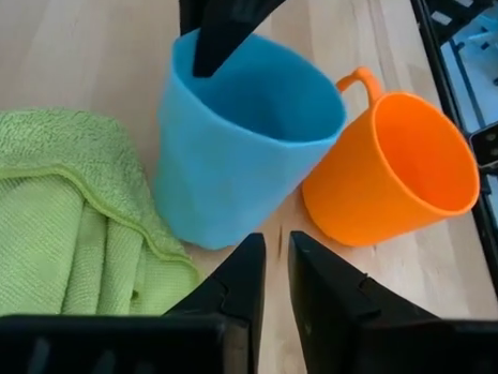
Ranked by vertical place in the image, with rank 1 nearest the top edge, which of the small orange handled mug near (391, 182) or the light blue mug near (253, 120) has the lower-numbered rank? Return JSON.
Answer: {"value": "the light blue mug"}
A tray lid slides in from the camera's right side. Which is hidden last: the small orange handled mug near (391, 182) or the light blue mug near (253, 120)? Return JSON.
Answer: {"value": "the light blue mug"}
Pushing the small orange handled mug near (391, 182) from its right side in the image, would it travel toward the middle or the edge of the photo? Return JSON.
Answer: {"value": "the middle"}
